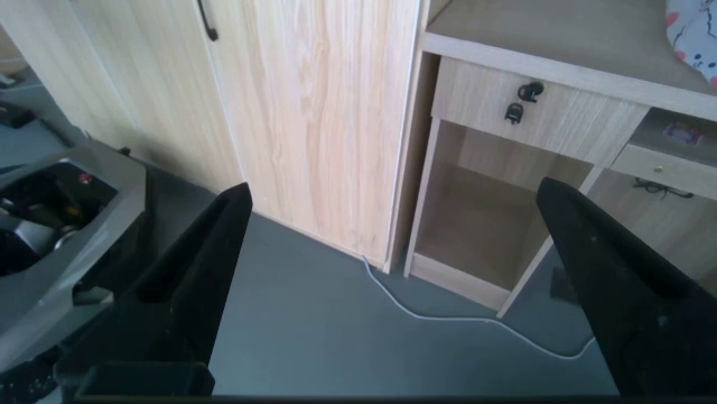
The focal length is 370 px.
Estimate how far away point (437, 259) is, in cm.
91.6
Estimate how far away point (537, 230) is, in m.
0.827
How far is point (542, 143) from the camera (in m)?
0.565
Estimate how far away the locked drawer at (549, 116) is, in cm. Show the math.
Physical size ≈ 27.5 cm
Edge pixels: (437, 87), (629, 137)
Size in pixels = √((629 − 437)² + (137 − 87)²) = 198 px
Distance = focal length × physical size ÷ size in pixels = 370 × 27.5 ÷ 198 = 51.4 cm
